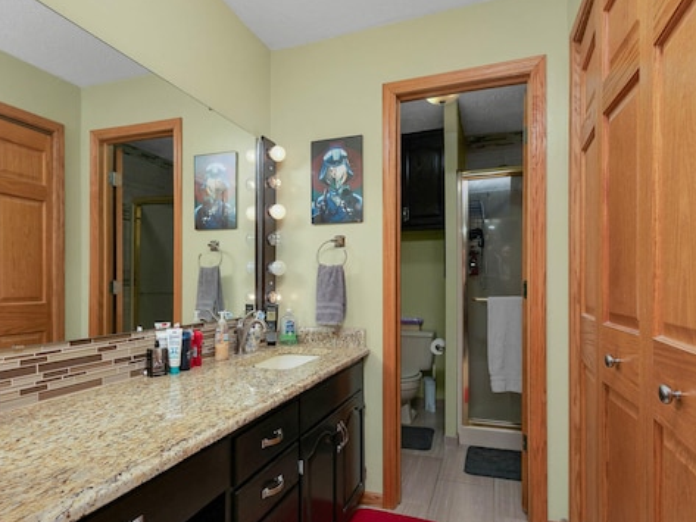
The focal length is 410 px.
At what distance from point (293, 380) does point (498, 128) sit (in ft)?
10.1

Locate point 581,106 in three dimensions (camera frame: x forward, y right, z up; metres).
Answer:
(1.75, 0.95, 0.62)

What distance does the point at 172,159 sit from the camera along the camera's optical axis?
170 cm

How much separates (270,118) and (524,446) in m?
2.24

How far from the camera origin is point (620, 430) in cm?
116

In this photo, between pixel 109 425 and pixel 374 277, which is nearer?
pixel 109 425

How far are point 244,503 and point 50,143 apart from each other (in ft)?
3.88

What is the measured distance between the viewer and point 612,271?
48.4 inches

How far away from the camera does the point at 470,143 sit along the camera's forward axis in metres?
3.81

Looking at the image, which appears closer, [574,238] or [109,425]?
[109,425]

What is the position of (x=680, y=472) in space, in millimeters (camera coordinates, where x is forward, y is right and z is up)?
(803, 644, -414)

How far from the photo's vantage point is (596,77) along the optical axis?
1437mm

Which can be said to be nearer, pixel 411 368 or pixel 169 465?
pixel 169 465

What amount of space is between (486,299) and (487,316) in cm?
13

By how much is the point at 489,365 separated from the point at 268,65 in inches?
96.8

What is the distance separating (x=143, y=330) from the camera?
4.95 ft

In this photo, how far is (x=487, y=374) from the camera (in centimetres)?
306

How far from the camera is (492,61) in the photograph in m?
2.06

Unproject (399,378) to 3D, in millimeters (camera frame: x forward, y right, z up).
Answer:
(2151, 268, -631)

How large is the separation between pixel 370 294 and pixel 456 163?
1333 mm

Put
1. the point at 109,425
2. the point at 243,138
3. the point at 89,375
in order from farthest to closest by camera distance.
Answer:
the point at 243,138 > the point at 89,375 > the point at 109,425

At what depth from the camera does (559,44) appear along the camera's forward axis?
77.3 inches

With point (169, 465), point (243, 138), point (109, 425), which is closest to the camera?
point (169, 465)
